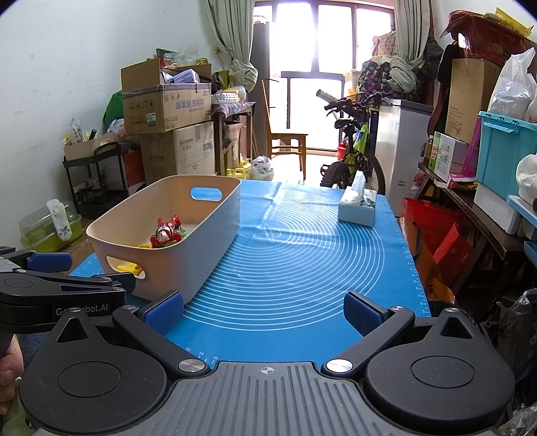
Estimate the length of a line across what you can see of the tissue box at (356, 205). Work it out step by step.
True span ≈ 8.9 cm
Opposite edges: (339, 202), (375, 209)
Span in the image = √((375 - 339)² + (209 - 202)²) = 37 px
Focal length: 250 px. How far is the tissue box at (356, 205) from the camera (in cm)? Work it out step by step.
Distance = focal length × true span / span in the image = 250 × 8.9 / 37 = 60.1 cm
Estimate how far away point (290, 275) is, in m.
0.434
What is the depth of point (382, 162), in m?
1.796
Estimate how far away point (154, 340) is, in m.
0.063
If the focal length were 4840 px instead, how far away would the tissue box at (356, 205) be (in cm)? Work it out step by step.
Distance = focal length × true span / span in the image = 4840 × 8.9 / 37 = 1164.2 cm
